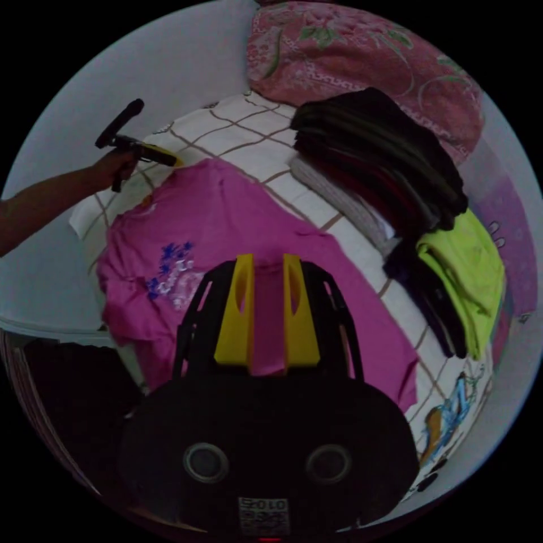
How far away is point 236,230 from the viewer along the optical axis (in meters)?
0.367

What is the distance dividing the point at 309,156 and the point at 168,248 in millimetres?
446

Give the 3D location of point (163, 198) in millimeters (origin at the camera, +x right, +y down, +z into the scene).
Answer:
(-345, -253, 394)

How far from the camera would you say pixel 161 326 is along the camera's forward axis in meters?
0.322

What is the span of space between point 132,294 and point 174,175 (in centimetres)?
40.0

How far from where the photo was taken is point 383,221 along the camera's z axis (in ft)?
1.090

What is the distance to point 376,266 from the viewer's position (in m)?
0.376

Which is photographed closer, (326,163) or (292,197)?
(326,163)

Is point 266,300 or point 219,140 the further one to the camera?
point 219,140

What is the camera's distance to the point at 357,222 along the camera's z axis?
37.9cm

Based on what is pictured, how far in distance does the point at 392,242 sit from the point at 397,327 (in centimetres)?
22.8

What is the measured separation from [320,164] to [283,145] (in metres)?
0.269

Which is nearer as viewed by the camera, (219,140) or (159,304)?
(159,304)

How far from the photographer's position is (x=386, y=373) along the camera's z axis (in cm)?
30.1

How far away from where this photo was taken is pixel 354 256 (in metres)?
0.377

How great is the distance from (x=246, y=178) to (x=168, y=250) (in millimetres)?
291

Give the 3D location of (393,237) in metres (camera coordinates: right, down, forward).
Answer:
(0.321, -0.111, 0.338)

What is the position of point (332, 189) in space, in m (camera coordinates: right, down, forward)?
(0.162, -0.242, 0.370)

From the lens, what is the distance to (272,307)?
1.112 feet

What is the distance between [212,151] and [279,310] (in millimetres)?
612

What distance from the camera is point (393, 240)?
1.117ft
